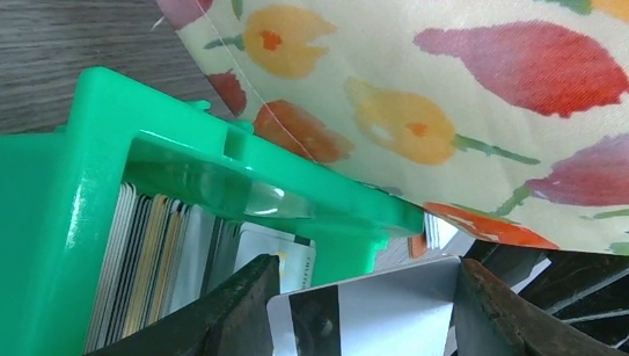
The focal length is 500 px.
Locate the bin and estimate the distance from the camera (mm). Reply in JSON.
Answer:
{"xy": [7, 258], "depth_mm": 111}

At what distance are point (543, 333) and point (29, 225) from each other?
0.10 metres

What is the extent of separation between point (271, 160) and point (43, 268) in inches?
2.30

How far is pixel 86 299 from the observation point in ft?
0.31

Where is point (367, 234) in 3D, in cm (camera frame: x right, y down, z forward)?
(2.4, 2.6, 22.3)

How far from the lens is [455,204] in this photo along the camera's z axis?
155 mm

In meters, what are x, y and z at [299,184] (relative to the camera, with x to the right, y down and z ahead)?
(-0.004, 0.002, 0.142)

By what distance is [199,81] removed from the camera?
0.21 metres

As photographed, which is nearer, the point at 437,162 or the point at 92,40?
the point at 437,162

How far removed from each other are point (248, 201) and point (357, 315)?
0.05 m

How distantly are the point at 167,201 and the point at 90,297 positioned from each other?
0.06 meters

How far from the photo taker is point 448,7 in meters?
0.11

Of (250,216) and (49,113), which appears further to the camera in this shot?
(250,216)

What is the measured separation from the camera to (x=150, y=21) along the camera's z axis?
0.635 ft

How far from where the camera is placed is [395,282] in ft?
0.43

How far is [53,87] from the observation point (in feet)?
0.55

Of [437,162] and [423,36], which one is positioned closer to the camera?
[423,36]

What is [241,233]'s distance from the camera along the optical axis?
203 mm
